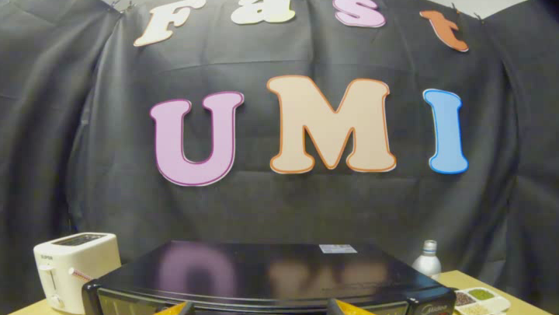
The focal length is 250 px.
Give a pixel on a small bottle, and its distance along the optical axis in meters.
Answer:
[427,259], 0.380 meters

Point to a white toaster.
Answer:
(75, 268)

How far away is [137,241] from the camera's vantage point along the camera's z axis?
65.4cm

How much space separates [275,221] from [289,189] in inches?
4.09

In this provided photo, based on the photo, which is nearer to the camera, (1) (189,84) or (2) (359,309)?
(2) (359,309)

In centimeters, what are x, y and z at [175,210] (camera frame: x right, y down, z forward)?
(-29.8, 16.5, 67.2)

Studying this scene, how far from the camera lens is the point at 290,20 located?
77.7 centimetres

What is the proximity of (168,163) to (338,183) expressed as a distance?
1.579 ft

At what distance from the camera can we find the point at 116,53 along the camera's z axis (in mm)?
797

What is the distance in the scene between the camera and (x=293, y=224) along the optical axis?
0.644 metres

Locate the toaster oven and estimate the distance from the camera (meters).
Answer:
(269, 303), 0.157 meters

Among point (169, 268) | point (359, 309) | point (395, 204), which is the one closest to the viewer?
point (359, 309)

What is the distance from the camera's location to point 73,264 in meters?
0.298

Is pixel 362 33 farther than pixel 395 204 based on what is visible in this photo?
Yes

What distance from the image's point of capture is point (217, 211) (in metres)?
0.660

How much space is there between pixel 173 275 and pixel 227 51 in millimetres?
762

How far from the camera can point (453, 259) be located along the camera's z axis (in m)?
0.632

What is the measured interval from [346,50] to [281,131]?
1.277 ft

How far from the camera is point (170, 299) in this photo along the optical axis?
151mm

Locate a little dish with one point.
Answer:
(481, 302)

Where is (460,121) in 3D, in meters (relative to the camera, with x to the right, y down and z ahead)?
(0.605, -0.174, 0.693)
